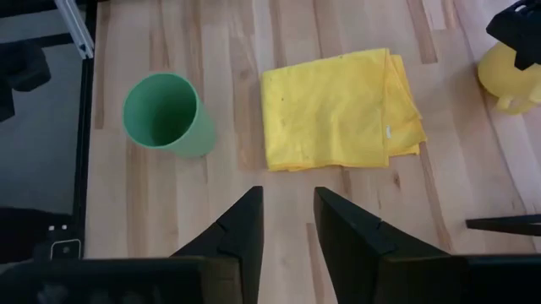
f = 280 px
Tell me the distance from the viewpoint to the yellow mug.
332mm

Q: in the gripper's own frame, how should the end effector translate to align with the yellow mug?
Right 285mm, up 16mm

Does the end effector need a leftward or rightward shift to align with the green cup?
Left

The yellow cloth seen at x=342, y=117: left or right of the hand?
Right

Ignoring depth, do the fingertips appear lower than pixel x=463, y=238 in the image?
No

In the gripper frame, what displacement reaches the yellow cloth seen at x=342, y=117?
Right 91mm, down 35mm, forward 279mm

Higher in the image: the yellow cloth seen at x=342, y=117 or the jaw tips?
The yellow cloth seen at x=342, y=117

